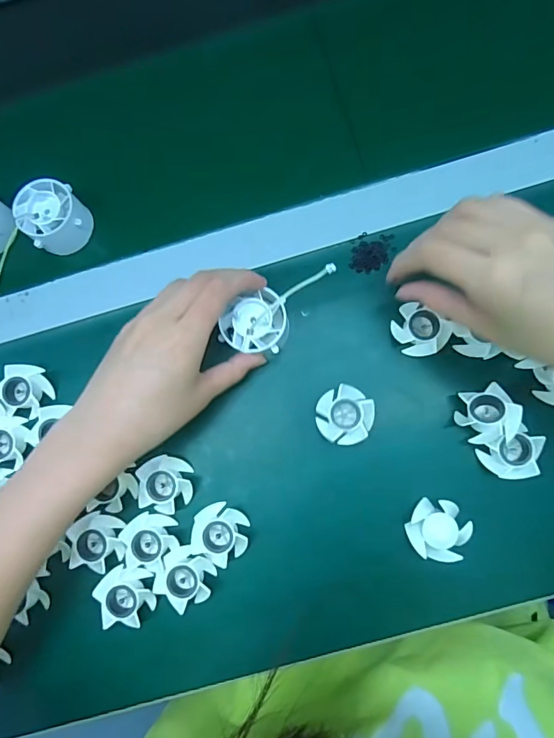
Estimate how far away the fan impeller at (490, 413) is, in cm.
32.4
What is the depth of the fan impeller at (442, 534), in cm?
32.6
